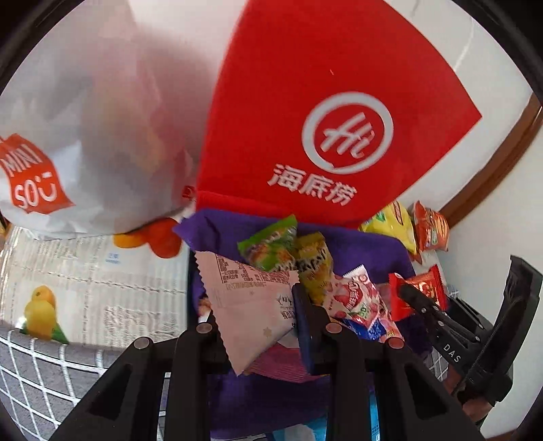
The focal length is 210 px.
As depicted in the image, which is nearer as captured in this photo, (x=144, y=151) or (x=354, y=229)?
(x=144, y=151)

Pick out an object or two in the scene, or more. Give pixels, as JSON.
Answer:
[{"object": "pale pink packet", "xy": [251, 305]}]

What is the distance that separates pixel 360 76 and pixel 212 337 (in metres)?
0.176

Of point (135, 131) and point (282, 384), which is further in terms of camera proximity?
point (282, 384)

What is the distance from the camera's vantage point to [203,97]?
7.79 inches

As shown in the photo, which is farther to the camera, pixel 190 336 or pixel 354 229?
pixel 354 229

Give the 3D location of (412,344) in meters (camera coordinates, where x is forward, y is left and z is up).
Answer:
(0.231, -0.222, -0.167)

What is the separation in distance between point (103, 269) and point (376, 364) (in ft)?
0.759

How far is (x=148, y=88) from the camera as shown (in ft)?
0.376

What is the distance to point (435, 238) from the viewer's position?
398 millimetres

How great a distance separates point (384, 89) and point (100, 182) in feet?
0.719

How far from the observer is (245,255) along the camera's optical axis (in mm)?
207

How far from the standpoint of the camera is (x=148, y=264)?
18.6 cm

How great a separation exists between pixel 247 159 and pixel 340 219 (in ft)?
0.468

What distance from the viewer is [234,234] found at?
0.226 m

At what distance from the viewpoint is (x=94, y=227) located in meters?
0.152

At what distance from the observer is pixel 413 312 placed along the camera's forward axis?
0.576 feet

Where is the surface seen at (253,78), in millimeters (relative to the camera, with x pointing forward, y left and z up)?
(106, 9, 102)
